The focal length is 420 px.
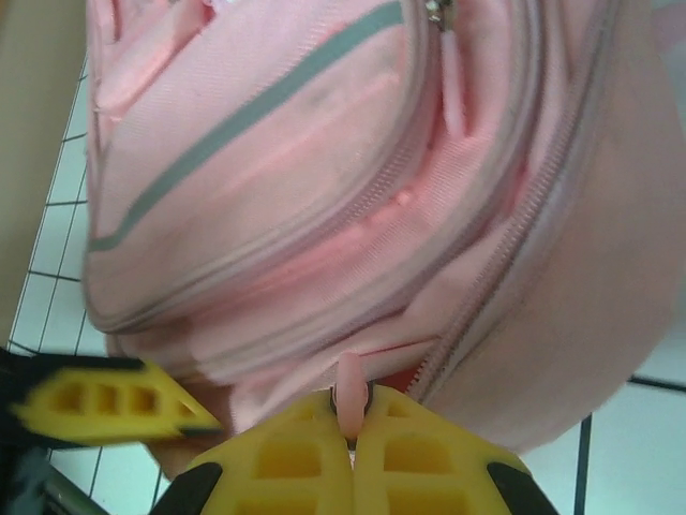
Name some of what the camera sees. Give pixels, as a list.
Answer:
- backpack (323, 161)

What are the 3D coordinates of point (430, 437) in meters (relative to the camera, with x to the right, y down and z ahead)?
(0.015, 0.029, 0.070)

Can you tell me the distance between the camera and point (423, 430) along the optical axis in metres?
0.072

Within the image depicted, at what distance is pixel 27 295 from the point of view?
590 mm

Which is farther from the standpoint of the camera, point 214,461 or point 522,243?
point 522,243

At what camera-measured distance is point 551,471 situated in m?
0.192

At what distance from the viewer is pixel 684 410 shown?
17.0cm

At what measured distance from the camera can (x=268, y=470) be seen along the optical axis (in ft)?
0.228

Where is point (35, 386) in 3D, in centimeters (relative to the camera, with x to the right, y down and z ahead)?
(-10.5, 4.3, 14.4)

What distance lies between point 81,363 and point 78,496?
1.168 ft

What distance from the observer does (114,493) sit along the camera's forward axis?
1.242 ft

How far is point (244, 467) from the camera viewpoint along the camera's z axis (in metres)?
0.063

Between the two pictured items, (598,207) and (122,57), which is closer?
(598,207)

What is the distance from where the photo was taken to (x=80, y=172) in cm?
57.1

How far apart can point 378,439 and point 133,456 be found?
0.386 m

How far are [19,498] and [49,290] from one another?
46.8 centimetres

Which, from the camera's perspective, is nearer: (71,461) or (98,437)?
(98,437)

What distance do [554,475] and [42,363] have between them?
0.217 meters
